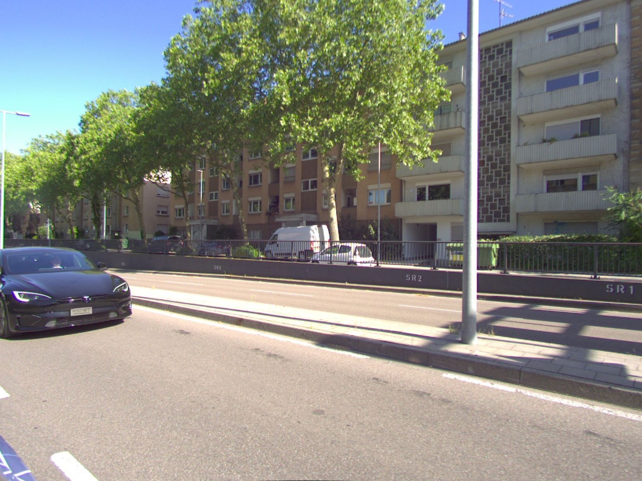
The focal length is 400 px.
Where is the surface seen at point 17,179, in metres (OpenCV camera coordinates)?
(-41.52, -8.11, 53.34)

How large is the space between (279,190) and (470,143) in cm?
3398

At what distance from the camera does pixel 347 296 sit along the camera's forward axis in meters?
13.4

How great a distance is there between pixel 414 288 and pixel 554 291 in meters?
4.39

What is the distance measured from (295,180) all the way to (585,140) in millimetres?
22476

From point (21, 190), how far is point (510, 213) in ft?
198

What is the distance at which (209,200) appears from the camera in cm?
4647

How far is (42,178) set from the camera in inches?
1997

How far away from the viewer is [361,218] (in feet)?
105

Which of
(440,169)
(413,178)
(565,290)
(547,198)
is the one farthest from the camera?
(413,178)

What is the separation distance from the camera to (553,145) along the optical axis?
2243 cm

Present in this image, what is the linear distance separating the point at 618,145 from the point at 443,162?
8.99 m

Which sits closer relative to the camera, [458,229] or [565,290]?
[565,290]

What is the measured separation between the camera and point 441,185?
91.7 ft

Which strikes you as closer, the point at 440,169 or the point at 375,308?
the point at 375,308

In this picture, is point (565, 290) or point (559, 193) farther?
point (559, 193)

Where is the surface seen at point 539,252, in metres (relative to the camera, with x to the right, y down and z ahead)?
(11.21, 0.59, 20.99)

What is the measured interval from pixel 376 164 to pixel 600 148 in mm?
14527

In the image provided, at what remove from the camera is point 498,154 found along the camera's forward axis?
26703mm

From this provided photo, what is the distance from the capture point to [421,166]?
23.1m

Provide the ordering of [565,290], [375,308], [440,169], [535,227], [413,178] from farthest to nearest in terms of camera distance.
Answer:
[413,178] > [440,169] > [535,227] > [565,290] > [375,308]

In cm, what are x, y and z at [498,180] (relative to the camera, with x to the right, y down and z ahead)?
(1115, -366, 2552)

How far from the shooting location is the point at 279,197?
38.4 m
